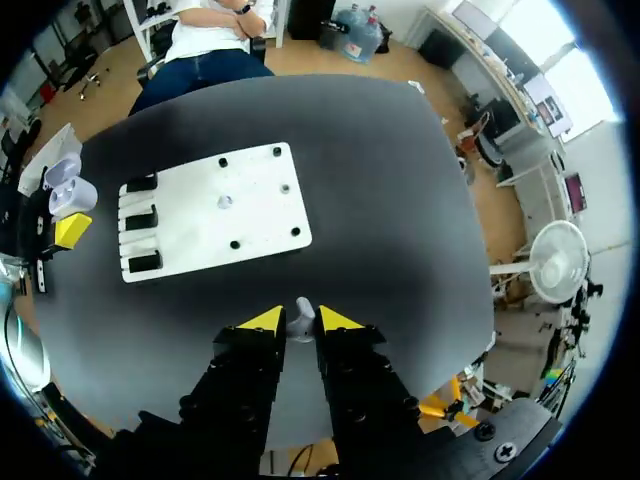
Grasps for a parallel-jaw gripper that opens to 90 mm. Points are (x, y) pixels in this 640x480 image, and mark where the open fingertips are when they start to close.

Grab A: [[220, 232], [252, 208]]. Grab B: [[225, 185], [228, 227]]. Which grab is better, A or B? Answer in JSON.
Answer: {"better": "B", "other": "slips"}

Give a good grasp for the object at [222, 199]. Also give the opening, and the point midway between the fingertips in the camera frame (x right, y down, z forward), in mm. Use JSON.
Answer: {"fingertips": [[214, 208], [240, 204]], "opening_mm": 35, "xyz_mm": [-106, -35, 263]}

